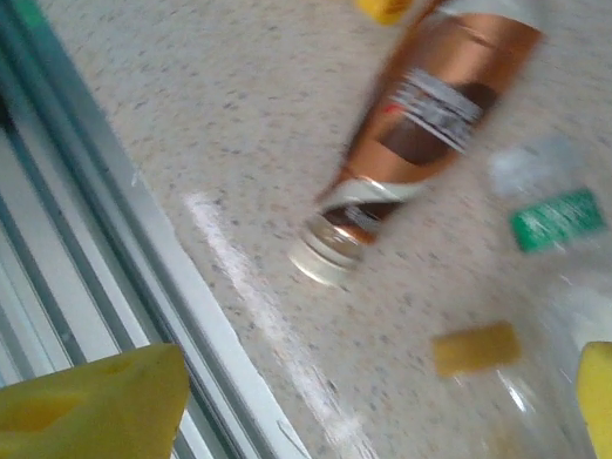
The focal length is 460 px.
<question>Robot, how far forward along the approach axis is the brown bottle located at (436, 109) from your fingertips? Measure in inches. Roughly is fine. Reply in plain English.</question>
<answer>The along-axis distance from the fingertips to the brown bottle located at (436, 109) works out to 5 inches.</answer>
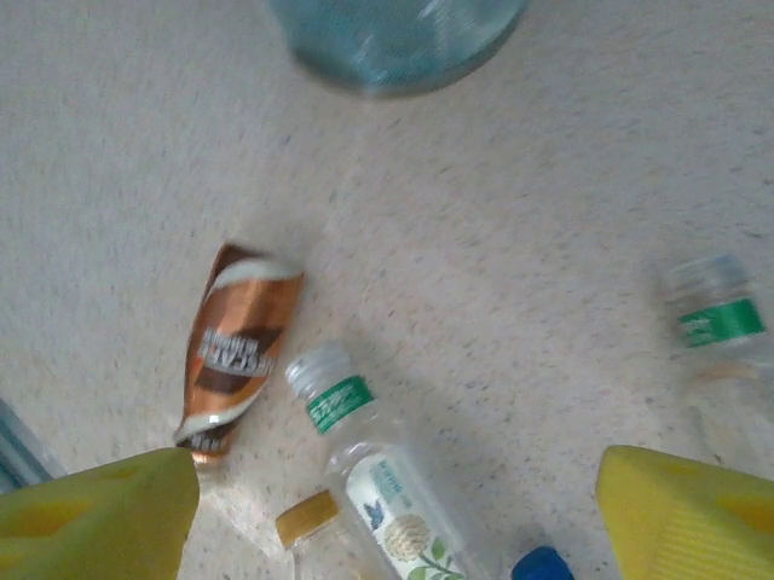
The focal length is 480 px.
<question>Robot, how far forward along the approach axis is the brown bottle located at (236, 351) from your fingertips? Measure in inches. Roughly is fine. Reply in plain English.</question>
<answer>The along-axis distance from the fingertips to the brown bottle located at (236, 351) works out to 7 inches.</answer>
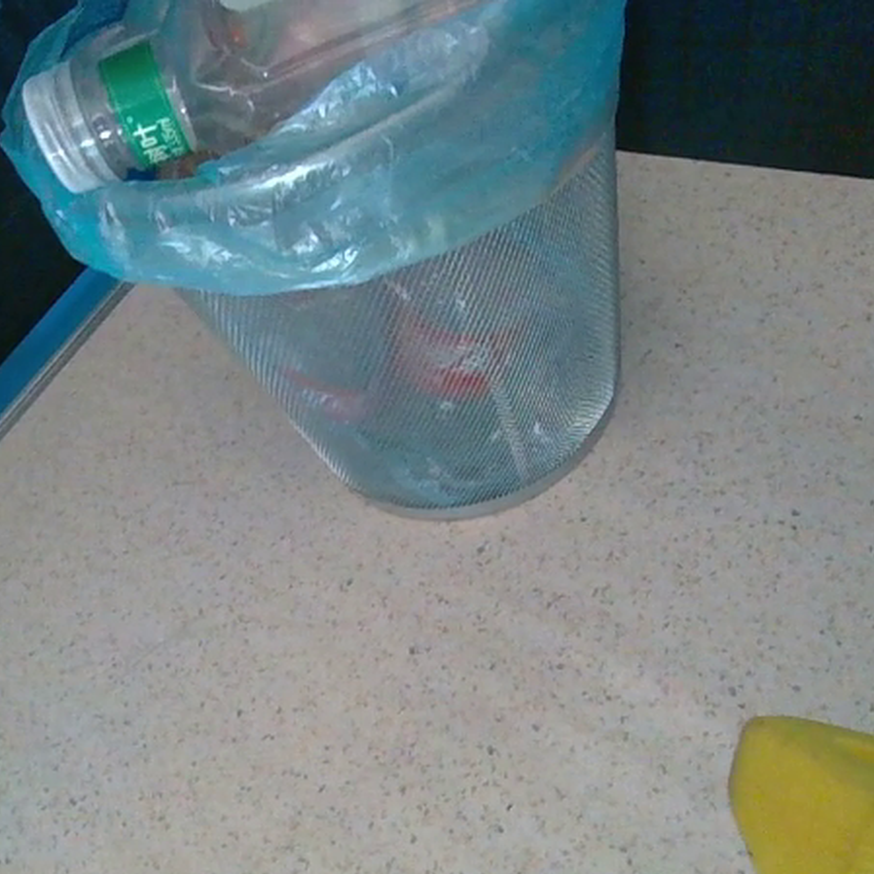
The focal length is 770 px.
<question>Robot, how far forward along the approach axis is the bin located at (497, 372) from your fingertips? Measure in inches. Roughly is fine. Reply in plain English.</question>
<answer>The along-axis distance from the fingertips to the bin located at (497, 372) works out to 11 inches.</answer>
